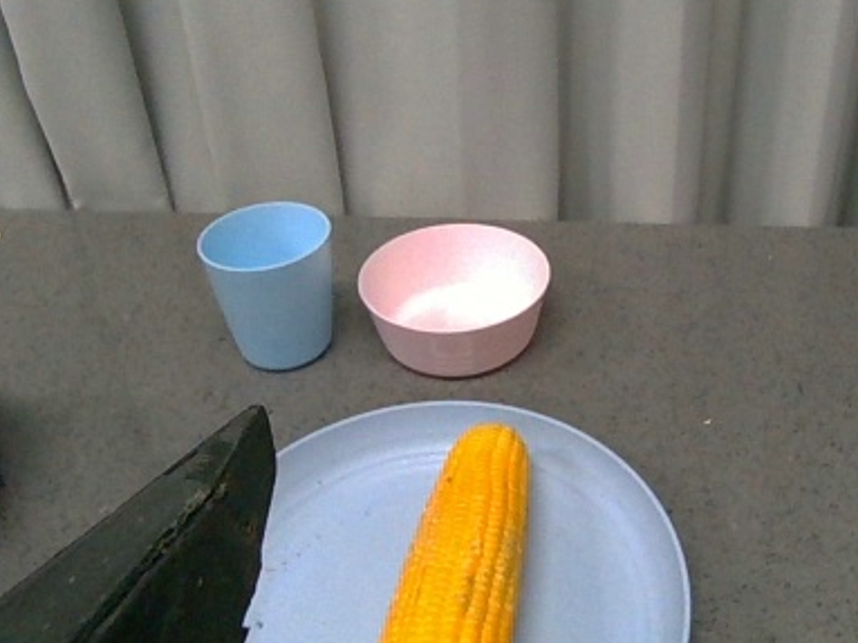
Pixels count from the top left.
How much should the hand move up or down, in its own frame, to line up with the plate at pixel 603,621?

It's 27.1 centimeters down.

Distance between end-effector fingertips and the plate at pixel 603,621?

I estimate 32.2 centimeters.

